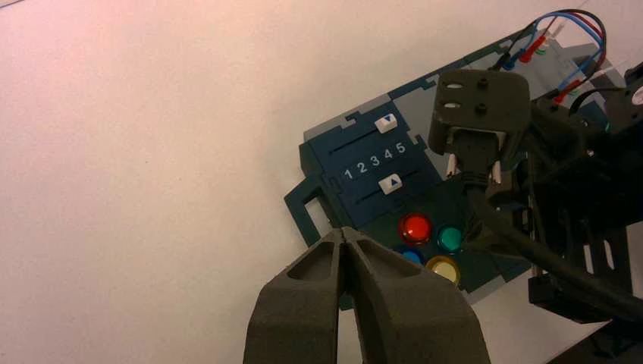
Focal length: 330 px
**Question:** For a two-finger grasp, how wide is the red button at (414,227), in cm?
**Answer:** ~3.1 cm

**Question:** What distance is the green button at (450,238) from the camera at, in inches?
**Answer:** ~12.3 in

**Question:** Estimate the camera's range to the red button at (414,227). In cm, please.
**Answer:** ~31.3 cm

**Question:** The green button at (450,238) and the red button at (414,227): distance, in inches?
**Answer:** ~1.4 in

